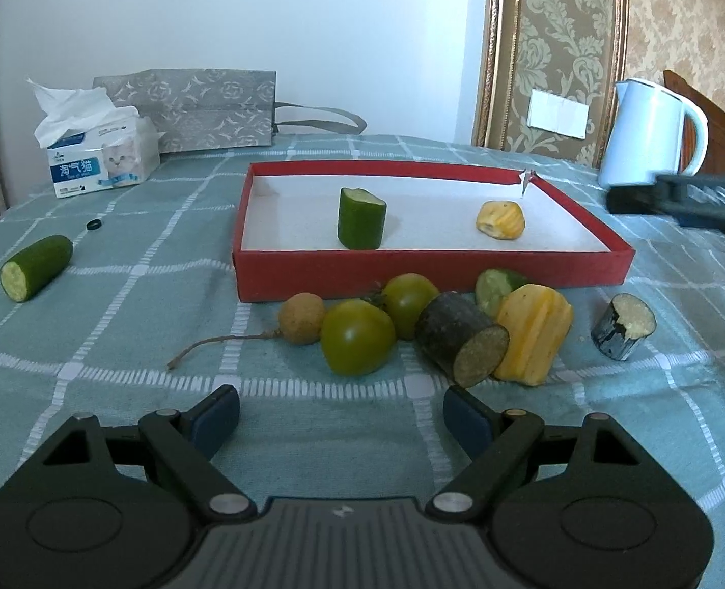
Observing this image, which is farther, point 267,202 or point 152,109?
point 152,109

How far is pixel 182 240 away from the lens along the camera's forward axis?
0.28m

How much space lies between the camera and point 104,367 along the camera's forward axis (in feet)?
0.53

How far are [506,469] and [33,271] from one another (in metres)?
0.29

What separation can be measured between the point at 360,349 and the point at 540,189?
1.117ft

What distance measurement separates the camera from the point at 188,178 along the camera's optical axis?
40.6 cm

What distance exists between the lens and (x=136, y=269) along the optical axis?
24.1cm

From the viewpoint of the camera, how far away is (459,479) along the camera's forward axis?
0.225 ft

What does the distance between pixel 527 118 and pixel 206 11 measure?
2.460 feet

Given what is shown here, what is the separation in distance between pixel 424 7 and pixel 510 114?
0.31 meters

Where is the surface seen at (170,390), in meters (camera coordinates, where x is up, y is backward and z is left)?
(-0.044, -0.156, 0.088)

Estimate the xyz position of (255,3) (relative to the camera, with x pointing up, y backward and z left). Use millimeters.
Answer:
(623, -613, 218)

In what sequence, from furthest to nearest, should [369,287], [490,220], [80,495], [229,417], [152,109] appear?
[152,109], [490,220], [369,287], [229,417], [80,495]

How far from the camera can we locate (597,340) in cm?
21.0

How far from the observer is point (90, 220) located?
302 mm

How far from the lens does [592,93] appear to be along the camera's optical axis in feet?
2.33

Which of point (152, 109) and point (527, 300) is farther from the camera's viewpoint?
point (152, 109)

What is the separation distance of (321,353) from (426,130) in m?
0.78

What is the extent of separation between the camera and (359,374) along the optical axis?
17.2cm

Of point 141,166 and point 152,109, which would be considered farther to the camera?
point 152,109

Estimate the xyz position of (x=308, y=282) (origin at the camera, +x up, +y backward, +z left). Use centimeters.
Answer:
(0.7, -21.3, 3.0)

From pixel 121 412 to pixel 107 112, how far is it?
1.295 feet

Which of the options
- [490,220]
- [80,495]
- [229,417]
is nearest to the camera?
[80,495]
